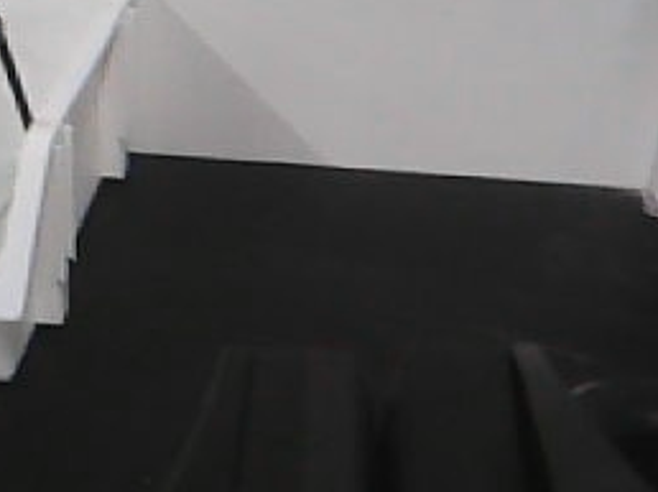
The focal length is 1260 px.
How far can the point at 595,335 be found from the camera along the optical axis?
2.087 ft

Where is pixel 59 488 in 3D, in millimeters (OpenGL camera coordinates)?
(-109, -97, -533)

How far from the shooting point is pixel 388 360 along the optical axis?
611 mm

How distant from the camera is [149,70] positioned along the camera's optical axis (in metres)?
0.733

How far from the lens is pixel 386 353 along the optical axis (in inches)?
24.19

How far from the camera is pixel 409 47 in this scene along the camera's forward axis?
2.350ft

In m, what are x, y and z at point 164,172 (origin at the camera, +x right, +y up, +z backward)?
(-0.096, 0.044, -0.743)

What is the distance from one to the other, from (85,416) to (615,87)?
0.354m

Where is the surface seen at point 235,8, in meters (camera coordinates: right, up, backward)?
(-0.053, 0.134, -0.708)

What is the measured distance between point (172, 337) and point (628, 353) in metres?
0.222

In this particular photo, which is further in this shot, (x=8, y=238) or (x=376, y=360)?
(x=376, y=360)

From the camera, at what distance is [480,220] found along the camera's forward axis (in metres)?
0.718

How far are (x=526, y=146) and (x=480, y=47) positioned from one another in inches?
2.82

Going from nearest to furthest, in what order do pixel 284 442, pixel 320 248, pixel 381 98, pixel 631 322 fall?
1. pixel 284 442
2. pixel 631 322
3. pixel 320 248
4. pixel 381 98

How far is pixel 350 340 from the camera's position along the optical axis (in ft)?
2.060

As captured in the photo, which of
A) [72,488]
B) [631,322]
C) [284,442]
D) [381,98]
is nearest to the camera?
[284,442]

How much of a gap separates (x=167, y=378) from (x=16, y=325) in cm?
7.2

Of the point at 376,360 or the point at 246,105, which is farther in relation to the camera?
the point at 246,105

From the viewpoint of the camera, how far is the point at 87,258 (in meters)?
0.665

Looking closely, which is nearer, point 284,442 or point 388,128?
point 284,442

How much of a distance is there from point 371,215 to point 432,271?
6.0 centimetres

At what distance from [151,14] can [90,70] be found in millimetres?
116

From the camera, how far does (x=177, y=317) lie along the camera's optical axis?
630 mm
